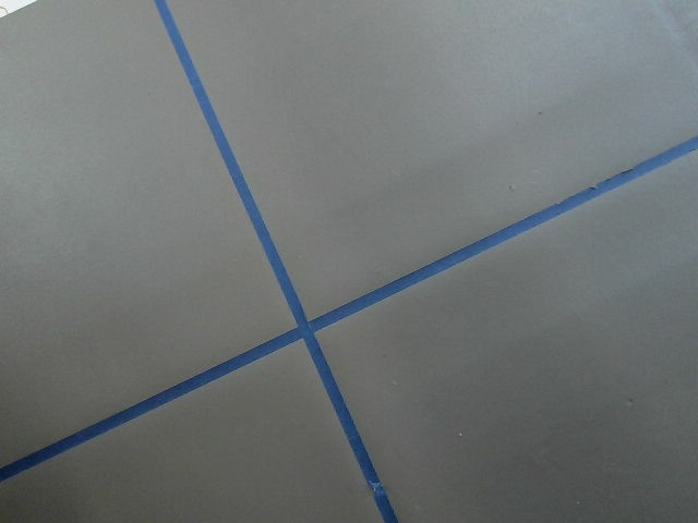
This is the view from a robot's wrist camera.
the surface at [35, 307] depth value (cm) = 44.3
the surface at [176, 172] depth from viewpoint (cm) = 45.5
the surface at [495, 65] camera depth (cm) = 45.0
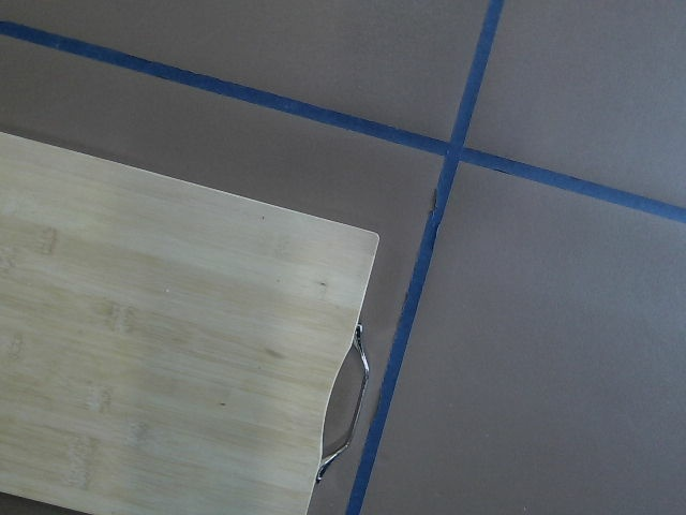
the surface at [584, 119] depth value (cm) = 36.1
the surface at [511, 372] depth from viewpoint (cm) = 36.5
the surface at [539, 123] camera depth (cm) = 36.0
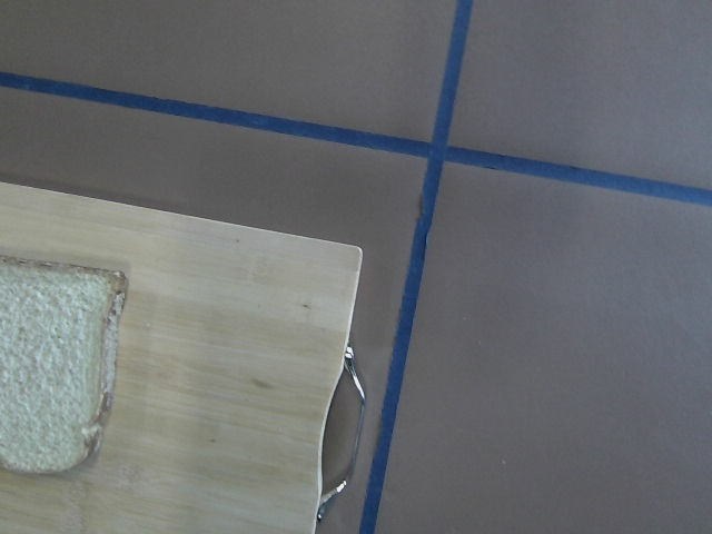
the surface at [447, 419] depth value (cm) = 34.4
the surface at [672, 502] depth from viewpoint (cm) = 33.5
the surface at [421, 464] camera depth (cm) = 34.5
